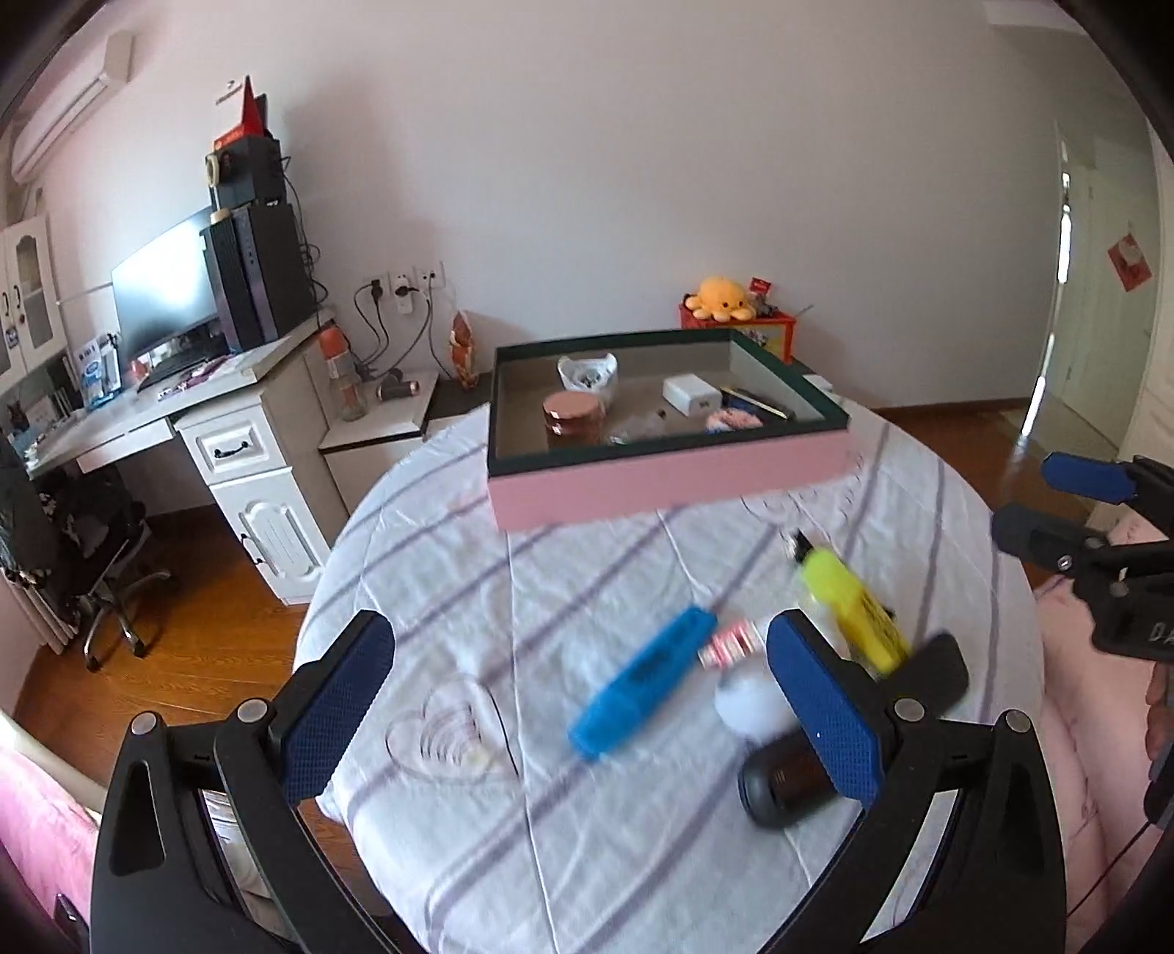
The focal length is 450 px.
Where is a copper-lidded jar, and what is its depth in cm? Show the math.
Position in the image: (572, 415)
Edges: (545, 420), (604, 416)
Span in the image = √((604 − 545)² + (420 − 416)²) = 59 px
Real span ≈ 4.6 cm
Depth = focal length × real span / span in the image = 450 × 4.6 / 59 = 35.1 cm
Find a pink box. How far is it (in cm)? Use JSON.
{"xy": [540, 485], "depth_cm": 30.3}
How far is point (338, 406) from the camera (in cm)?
113.1
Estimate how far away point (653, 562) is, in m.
0.286
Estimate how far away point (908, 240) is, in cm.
128.5
